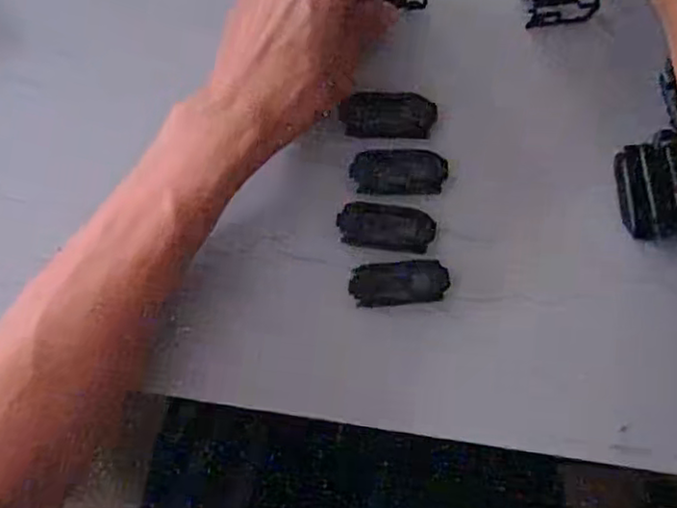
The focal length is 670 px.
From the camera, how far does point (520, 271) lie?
0.380m

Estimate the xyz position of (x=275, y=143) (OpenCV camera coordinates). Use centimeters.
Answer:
(-2.9, -5.0, 30.4)

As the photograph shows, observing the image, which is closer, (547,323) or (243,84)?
(243,84)

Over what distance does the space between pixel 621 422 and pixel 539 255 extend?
98 mm

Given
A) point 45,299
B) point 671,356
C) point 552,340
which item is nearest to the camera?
point 45,299

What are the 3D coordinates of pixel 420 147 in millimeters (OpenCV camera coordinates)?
(44, -56, 354)

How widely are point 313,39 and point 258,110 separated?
0.128ft

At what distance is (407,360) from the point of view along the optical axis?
1.268 ft

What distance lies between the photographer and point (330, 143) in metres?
0.350

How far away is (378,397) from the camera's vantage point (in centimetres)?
38.4

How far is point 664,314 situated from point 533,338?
0.069 m

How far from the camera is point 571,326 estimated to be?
14.44 inches

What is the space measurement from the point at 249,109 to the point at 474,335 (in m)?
0.184

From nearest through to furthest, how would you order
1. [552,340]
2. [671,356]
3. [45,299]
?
[45,299] < [671,356] < [552,340]

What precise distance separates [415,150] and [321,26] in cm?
8.9

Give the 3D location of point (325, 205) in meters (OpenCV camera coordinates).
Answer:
(-0.007, -0.026, 0.363)

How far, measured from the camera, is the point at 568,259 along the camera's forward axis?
0.372m

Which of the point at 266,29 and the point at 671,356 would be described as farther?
the point at 671,356

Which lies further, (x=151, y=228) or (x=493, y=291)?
(x=493, y=291)

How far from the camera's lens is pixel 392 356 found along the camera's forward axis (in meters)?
0.385

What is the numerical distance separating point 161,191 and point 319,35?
0.320 feet

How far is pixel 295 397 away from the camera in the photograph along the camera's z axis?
14.60 inches

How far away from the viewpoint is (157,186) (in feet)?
0.952
